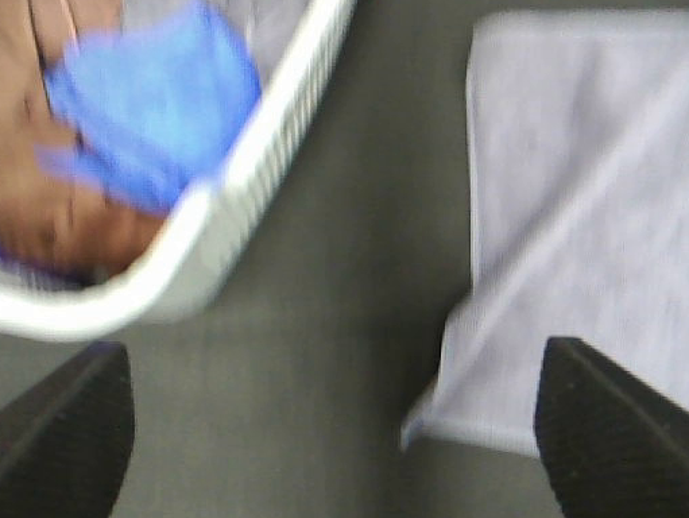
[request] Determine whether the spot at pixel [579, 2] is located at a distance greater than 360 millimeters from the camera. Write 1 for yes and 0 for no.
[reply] 1
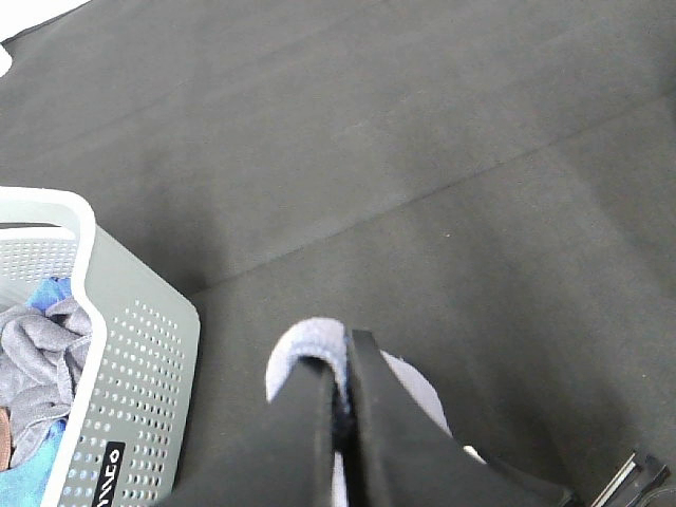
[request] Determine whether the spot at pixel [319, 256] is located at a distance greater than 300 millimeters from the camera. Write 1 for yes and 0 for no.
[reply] 1
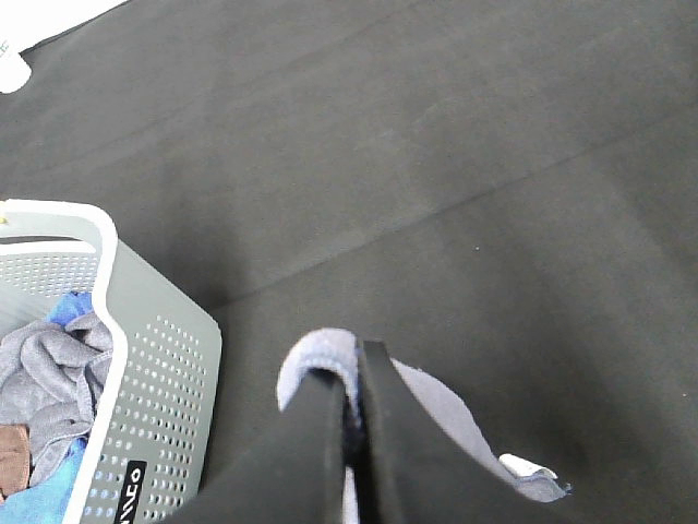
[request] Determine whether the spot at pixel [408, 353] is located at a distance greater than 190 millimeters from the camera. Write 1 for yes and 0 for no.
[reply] 1
